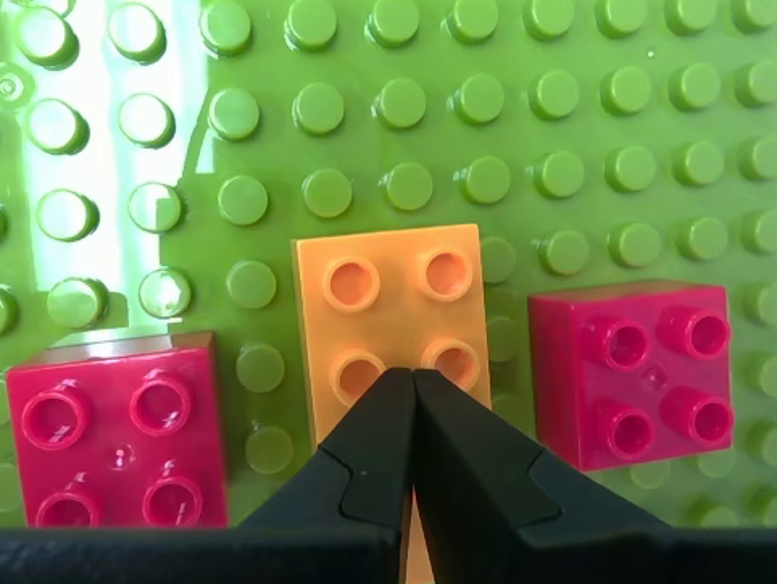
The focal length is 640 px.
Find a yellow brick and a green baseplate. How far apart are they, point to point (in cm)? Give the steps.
Yellow brick: at (389, 297), depth ~ 10.7 cm
Green baseplate: at (558, 55), depth ~ 11.9 cm
Difference across the image ~ 5.5 cm
Depth difference = 11.9 - 10.7 = 1.2 cm
Total distance = sqrt(difference across the image**2 + depth difference**2) = sqrt(5.5**2 + 1.2**2) = 5.6 cm
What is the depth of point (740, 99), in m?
0.124
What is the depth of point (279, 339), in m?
0.117
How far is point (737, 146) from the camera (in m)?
0.126
